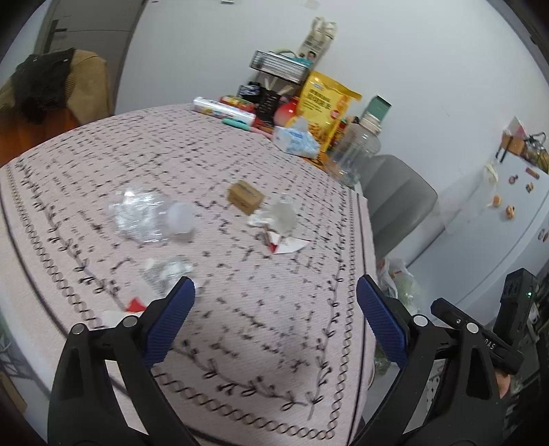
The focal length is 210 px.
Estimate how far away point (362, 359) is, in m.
0.200
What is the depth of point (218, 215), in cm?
28.3
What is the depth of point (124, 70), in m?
1.045
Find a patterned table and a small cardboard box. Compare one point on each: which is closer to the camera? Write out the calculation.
Patterned table: at (240, 343), depth ≈ 16.8 cm
Small cardboard box: at (245, 197), depth ≈ 29.6 cm
Comparison: 16.8 < 29.6
Closer to the camera: patterned table
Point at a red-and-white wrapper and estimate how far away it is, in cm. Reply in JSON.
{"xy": [288, 244], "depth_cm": 30.1}
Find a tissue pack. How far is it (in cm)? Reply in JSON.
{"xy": [295, 141], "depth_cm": 56.6}
